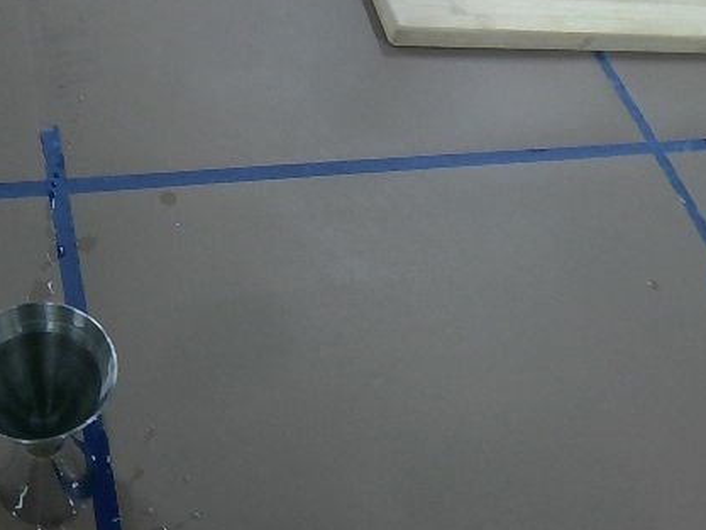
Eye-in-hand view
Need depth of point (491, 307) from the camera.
about 451 millimeters
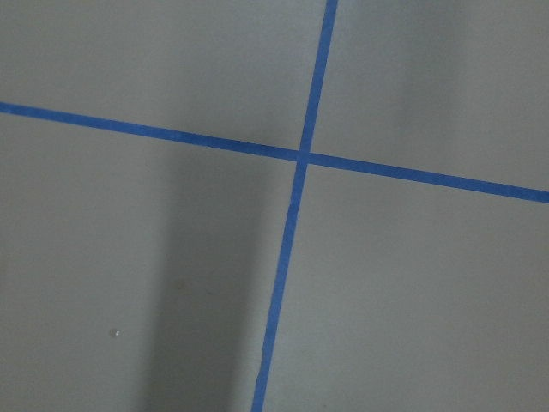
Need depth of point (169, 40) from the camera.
about 370 millimeters
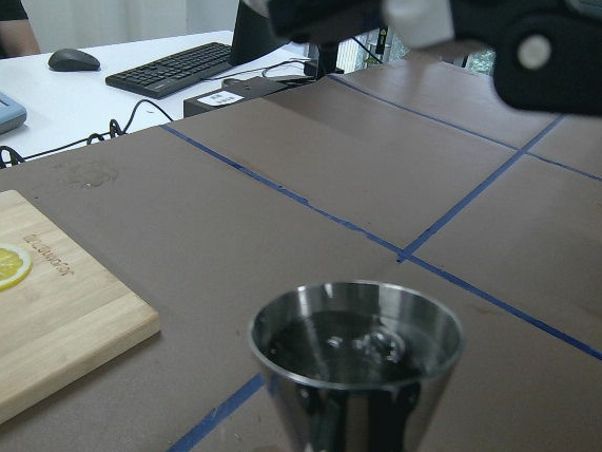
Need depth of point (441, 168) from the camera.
about 695 millimeters
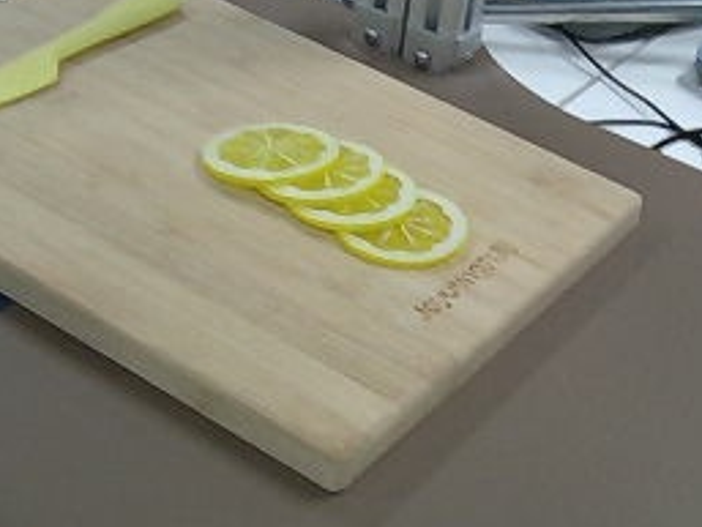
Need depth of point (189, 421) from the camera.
about 456 millimeters
